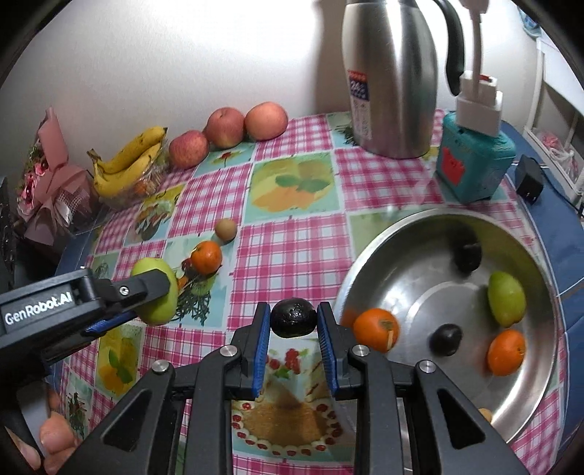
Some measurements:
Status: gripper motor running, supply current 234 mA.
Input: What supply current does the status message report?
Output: The reported supply current is 234 mA.
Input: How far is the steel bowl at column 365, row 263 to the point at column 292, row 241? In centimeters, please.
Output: Somewhere around 9.0 cm.
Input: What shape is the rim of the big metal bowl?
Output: The rim of the bowl is round.
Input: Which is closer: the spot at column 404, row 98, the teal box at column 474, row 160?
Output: The teal box at column 474, row 160 is the nearer one.
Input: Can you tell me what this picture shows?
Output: A black gripper is holding a dark round object above a table with a patterned cloth, where there are various fruits, a large metal bowl, a metal jug and a teal pump bottle.
